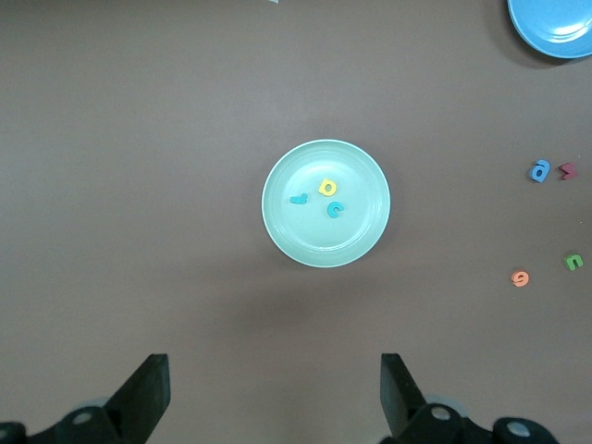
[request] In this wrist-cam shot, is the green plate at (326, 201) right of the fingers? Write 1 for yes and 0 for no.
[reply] 1
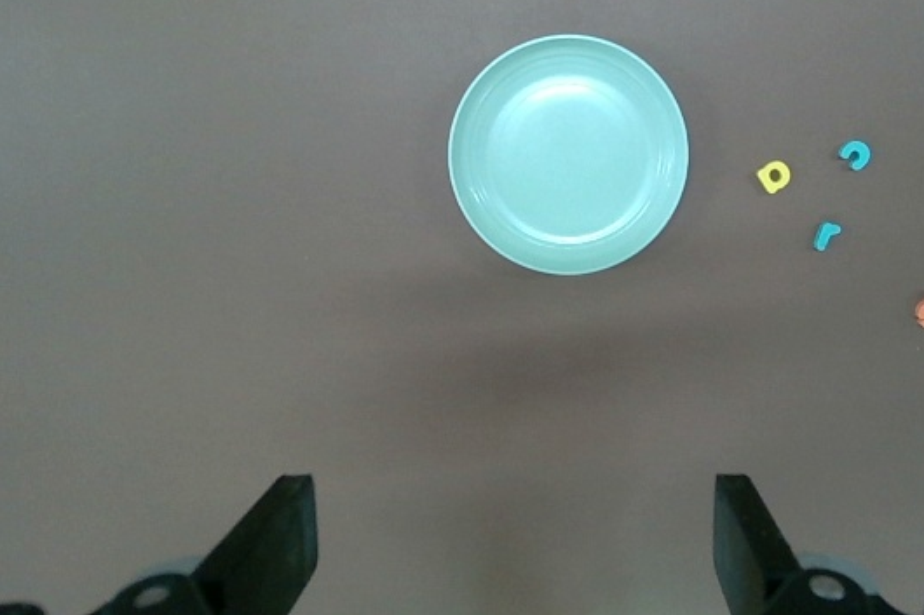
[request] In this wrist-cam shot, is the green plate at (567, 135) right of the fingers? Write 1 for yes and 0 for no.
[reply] 1
